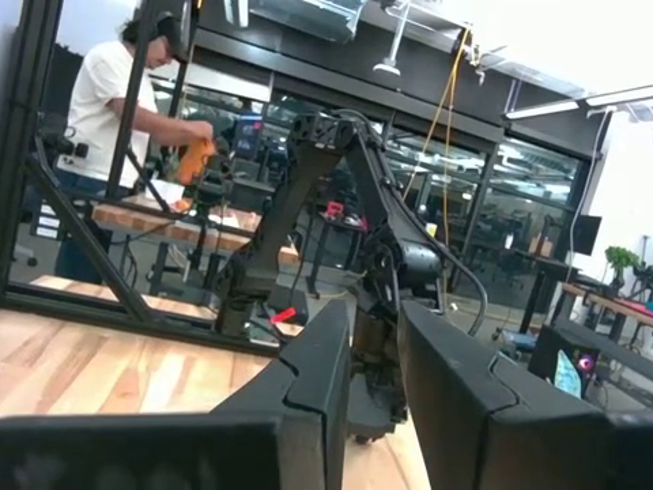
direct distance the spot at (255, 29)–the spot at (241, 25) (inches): 5.4
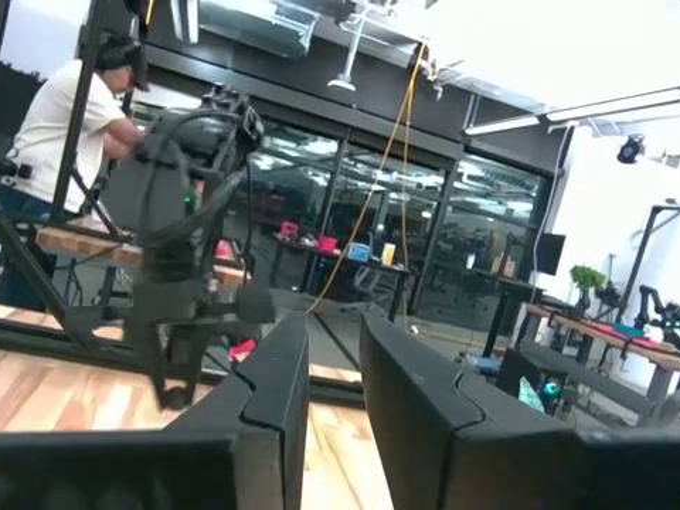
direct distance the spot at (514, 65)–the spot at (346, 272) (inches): 94.4
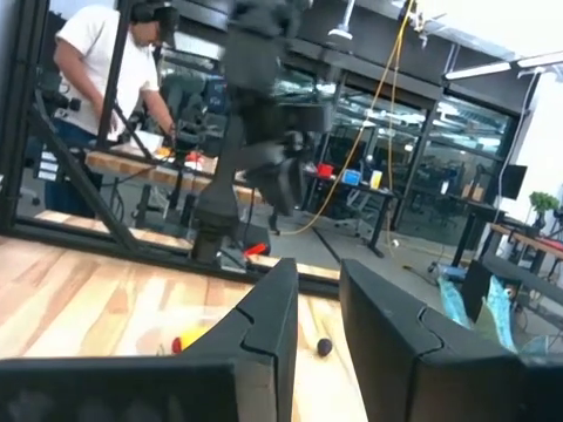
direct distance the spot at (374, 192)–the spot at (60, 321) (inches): 161.3
